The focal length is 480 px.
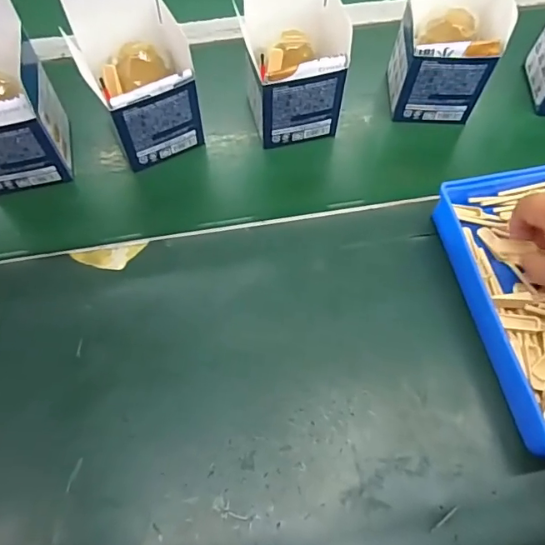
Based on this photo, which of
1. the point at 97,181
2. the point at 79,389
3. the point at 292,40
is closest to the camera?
the point at 79,389

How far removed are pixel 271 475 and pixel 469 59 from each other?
1.325ft

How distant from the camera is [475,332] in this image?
42.1 centimetres

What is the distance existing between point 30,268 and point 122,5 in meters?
0.25

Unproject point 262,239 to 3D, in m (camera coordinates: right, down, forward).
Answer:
(-0.010, -0.032, 0.445)

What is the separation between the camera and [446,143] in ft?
1.81

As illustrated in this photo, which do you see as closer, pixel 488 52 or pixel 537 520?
pixel 537 520

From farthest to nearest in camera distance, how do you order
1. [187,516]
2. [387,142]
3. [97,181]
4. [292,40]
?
[387,142], [97,181], [292,40], [187,516]

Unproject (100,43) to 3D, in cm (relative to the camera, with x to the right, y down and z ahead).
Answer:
(-15.8, -21.1, 42.9)

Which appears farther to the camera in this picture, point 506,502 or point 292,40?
point 292,40

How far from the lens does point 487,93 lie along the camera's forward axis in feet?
1.88

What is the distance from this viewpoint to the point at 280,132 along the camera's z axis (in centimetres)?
48.5

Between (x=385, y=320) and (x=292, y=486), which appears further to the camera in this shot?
(x=385, y=320)

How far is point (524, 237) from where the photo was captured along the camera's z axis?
413 millimetres

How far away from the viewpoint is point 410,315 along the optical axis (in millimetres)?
428

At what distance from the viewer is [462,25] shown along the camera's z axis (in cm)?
45.4

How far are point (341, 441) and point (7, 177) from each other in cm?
38.5

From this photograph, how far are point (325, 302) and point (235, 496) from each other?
16.8 cm

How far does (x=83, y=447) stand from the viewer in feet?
1.25

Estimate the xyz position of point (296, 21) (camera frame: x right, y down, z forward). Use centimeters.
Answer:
(2.3, -24.7, 45.8)

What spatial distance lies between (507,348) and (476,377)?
46 mm

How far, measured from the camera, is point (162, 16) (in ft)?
1.47

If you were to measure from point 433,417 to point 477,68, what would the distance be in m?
0.32
